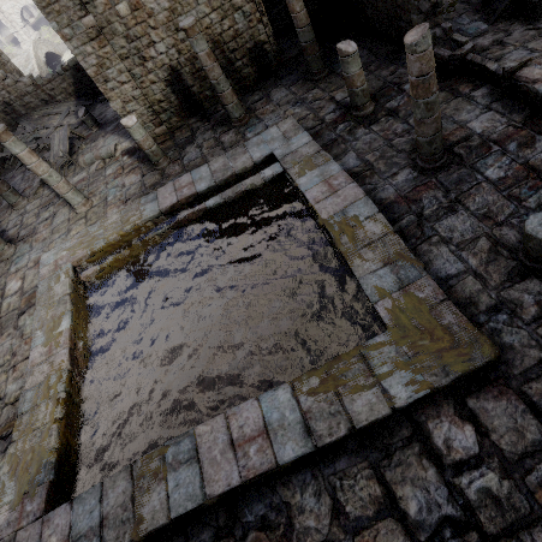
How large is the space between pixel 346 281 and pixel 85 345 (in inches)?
292

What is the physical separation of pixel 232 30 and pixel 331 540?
1602 cm

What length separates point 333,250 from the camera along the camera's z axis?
943 cm

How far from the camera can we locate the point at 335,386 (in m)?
7.00

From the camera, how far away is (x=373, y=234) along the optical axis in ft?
27.8

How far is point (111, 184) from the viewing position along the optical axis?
602 inches

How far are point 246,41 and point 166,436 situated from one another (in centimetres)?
1435

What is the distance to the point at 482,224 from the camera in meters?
7.93

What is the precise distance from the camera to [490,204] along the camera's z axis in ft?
26.5

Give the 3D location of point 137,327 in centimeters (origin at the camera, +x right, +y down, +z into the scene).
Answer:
(-361, 146, 1073)

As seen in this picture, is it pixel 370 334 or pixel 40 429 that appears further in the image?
pixel 40 429

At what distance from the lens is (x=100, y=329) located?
11288 millimetres

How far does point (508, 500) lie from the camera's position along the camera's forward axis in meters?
5.61

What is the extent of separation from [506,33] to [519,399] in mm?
11207

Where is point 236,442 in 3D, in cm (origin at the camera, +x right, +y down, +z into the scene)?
(-60, 294, 713)

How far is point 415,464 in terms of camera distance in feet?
20.5

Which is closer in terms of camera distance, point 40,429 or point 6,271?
point 40,429

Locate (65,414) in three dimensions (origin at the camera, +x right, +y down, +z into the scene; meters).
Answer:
(-4.79, 3.27, 9.53)

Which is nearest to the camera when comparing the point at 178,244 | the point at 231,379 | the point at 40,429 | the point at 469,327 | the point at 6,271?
the point at 469,327

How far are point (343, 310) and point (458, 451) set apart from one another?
324 cm

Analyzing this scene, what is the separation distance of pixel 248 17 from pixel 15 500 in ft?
53.4

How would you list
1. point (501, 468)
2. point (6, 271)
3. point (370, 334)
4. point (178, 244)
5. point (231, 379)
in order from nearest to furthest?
1. point (501, 468)
2. point (370, 334)
3. point (231, 379)
4. point (178, 244)
5. point (6, 271)

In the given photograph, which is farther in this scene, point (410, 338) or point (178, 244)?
point (178, 244)
